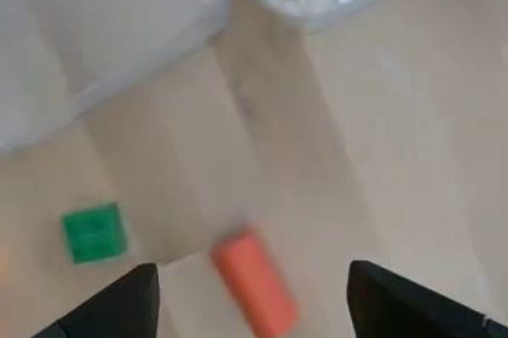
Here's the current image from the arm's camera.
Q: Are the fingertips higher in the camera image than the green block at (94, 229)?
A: no
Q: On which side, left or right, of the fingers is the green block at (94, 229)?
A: left
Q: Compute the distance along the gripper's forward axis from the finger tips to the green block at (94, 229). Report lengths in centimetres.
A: 16.4
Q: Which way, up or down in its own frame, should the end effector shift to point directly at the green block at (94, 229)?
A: down
